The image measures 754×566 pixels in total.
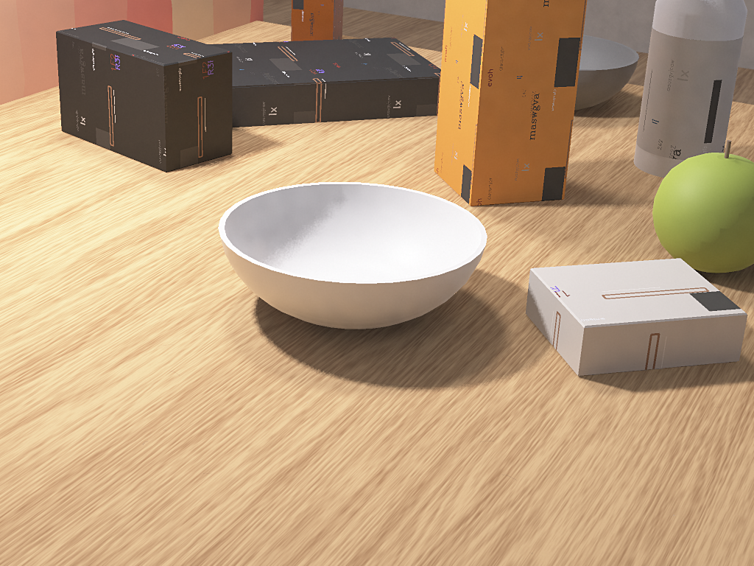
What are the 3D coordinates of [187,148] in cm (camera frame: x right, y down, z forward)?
(-12.9, -9.1, 85.4)

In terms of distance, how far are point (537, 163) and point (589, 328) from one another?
24.0 cm

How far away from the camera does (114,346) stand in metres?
0.617

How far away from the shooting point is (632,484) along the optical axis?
52.6cm

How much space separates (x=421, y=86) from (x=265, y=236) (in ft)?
1.085

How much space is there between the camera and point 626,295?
24.95 inches

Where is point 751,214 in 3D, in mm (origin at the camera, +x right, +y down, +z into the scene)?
(207, -38, 695)

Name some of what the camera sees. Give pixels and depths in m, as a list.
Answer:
- book (330, 82): 0.957 m
- bowl (352, 250): 0.712 m

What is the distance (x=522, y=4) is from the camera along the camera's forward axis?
2.520ft

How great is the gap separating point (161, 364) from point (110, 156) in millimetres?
309

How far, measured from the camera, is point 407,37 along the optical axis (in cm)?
413.7

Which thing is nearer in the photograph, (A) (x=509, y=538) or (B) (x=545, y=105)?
(A) (x=509, y=538)

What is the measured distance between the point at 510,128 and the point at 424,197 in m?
0.122

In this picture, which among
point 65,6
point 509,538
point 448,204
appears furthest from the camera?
point 65,6

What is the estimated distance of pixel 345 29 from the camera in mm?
4200

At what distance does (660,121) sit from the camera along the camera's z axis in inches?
34.41

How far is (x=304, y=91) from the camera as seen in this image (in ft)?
3.123
